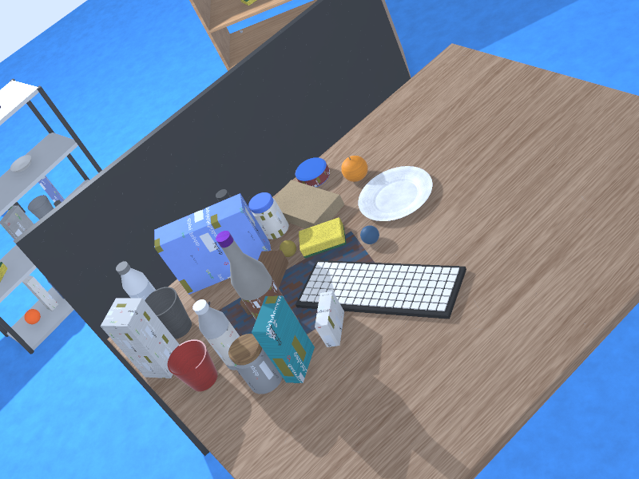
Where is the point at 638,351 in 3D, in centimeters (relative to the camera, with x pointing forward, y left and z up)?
(243.8, -92.0, -32.4)

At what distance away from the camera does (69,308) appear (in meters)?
3.572

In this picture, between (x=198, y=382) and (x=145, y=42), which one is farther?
(x=145, y=42)

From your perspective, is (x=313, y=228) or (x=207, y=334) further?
(x=313, y=228)

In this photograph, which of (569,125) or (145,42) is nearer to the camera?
(569,125)

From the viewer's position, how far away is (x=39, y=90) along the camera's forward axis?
10.556ft

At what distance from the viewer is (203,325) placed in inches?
67.57

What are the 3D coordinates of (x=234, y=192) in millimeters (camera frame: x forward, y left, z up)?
(2447, 246, 135)

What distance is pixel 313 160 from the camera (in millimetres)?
2159

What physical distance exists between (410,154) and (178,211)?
68.5 cm

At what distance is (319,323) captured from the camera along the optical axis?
5.591 ft

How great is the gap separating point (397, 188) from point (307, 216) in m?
0.225

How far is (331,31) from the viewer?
2.442m

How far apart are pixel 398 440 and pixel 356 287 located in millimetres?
388

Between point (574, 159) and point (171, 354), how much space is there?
0.974 meters

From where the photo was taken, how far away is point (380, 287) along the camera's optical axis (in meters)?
1.788

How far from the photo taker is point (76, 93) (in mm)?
5043
